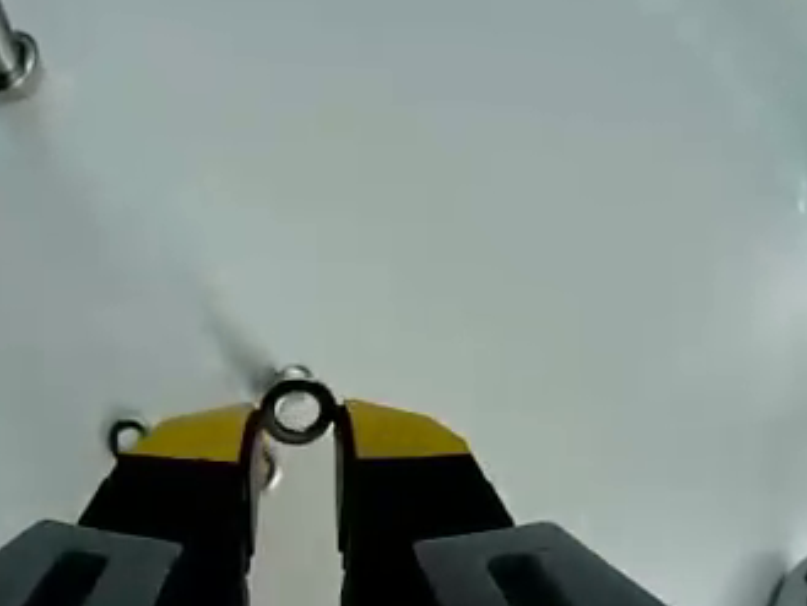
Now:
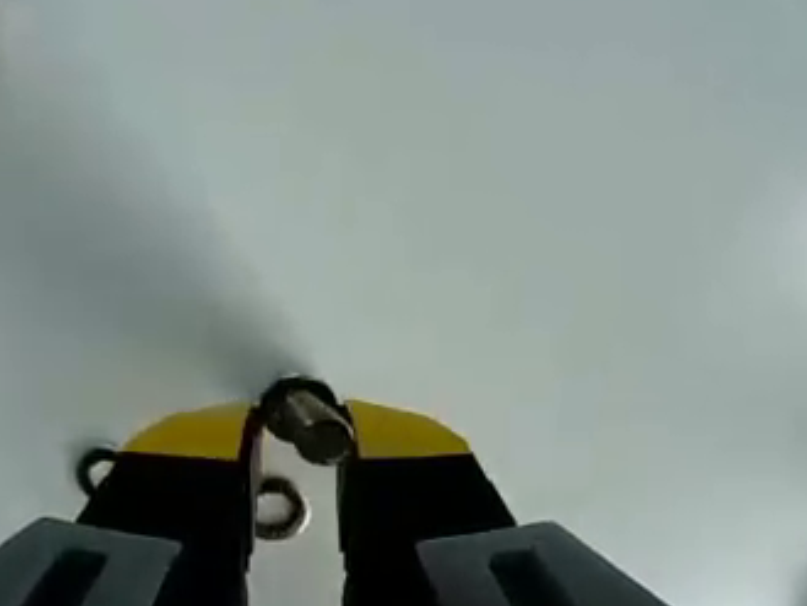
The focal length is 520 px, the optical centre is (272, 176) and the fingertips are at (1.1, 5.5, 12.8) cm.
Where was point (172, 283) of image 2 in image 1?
[189, 300]
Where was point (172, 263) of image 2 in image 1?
[189, 285]
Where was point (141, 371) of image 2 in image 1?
[160, 362]
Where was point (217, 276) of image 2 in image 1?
[229, 297]
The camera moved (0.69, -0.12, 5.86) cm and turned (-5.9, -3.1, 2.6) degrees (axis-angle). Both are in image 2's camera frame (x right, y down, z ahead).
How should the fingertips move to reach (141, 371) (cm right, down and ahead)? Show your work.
Same point in image 1: (160, 362)
Lens distortion: noticeable, but triangulation still works here
With the camera's turn undone = (160, 362) rotated by (5.9, 3.1, -2.6) degrees = (199, 306)
Shift in y = 306 - 371 = -65 px
Pixels from centre = 306 - 176 = 130 px
Depth = (focal length × move down - pixels from centre × move ahead) / shift = (520 × (-0.12) - 130 × 5.86) / (-65) = (-62.4 - 761.8) / (-65) = -824.2 / (-65) = 12.7 cm
Right of the camera ≈ -3.5 cm
Down from the camera ≈ 5.1 cm
From the fingertips = (right, down, depth) - fingertips = (-3.5, 5.1, 12.7) - (1.1, 5.5, 12.8) = (-4.6, -0.4, -0.1) cm
Is that point where the fingertips would close? maybe
